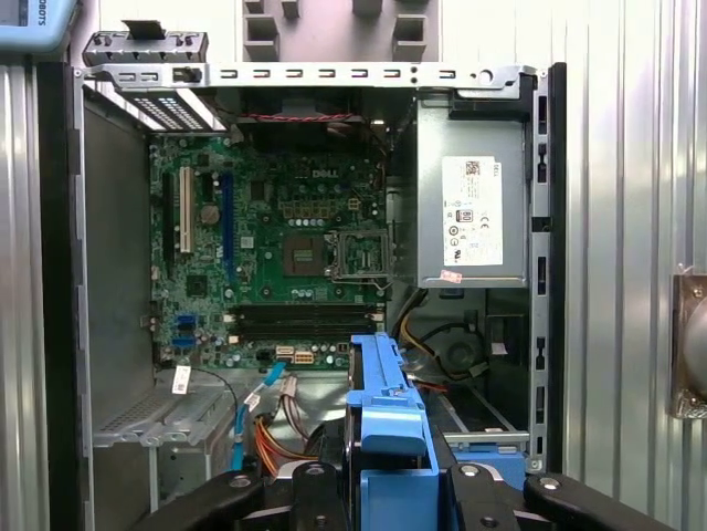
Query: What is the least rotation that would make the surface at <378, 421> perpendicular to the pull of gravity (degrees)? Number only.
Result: 72
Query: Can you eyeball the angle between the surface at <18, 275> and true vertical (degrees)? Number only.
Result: 89
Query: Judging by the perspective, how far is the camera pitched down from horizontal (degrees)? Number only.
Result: 87
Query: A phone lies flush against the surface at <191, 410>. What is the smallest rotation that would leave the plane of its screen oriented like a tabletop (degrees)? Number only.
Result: 90
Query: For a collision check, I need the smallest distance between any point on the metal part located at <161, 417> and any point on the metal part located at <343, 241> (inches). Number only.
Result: 6
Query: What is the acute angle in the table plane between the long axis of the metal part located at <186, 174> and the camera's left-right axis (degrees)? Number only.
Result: 90
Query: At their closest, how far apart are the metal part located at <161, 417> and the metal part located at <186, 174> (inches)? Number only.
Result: 5
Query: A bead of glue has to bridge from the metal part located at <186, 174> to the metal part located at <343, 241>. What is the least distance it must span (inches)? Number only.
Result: 5
